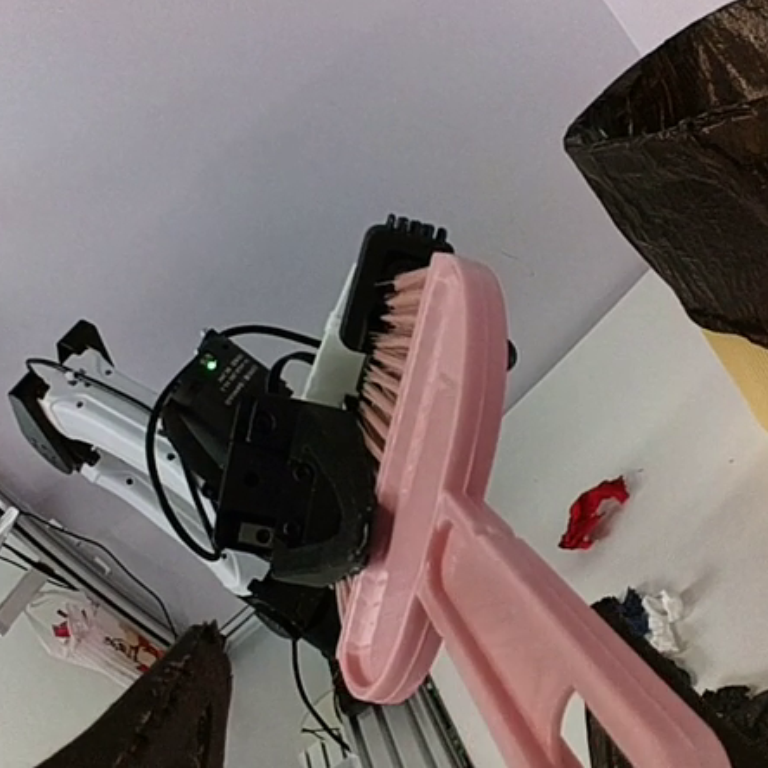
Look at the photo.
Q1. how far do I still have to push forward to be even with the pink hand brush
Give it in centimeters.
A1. Around 2.9 centimeters to go.

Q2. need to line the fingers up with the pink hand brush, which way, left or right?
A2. Confirmed: right.

